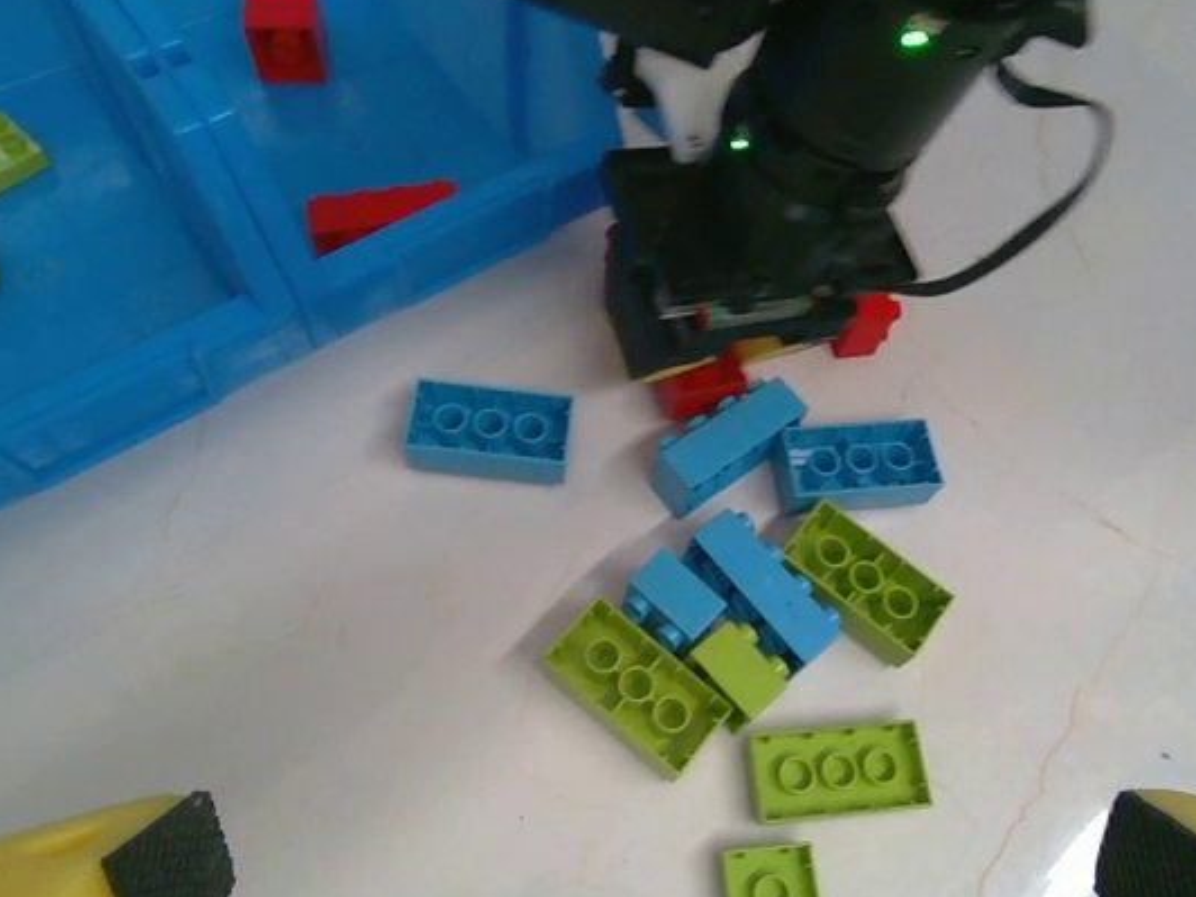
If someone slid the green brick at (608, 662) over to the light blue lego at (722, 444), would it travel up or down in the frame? Up.
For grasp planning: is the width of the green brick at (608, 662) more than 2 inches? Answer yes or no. No.
